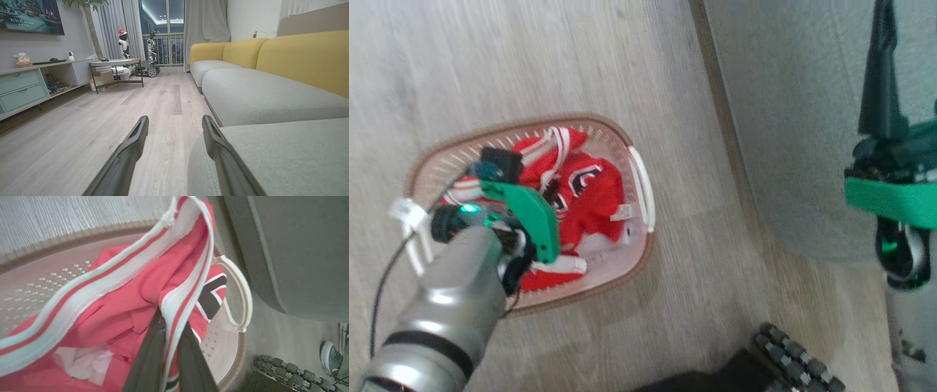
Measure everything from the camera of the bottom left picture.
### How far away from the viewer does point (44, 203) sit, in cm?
24.0 cm

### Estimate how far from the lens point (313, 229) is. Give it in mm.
199 mm

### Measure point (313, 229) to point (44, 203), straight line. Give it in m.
0.474 m

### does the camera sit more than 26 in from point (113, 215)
no

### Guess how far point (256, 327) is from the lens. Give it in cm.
46.2 cm

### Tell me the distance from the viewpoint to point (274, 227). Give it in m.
0.242 m

